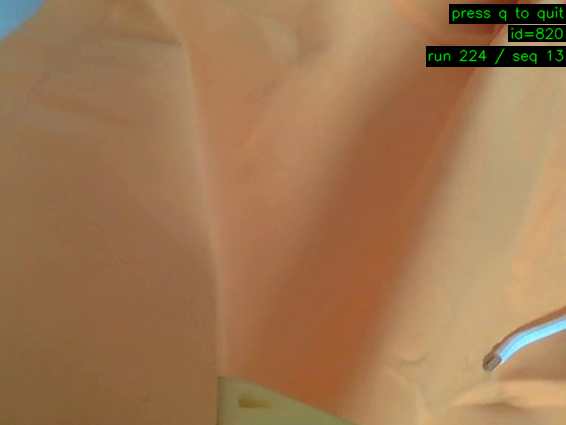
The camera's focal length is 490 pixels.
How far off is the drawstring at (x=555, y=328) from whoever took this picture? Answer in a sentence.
The drawstring at (x=555, y=328) is at a depth of 23.8 centimetres.

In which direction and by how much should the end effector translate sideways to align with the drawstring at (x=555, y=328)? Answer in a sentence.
The left/right gap between the gripper fingers and the drawstring at (x=555, y=328) measures 16.8 centimetres to the right.

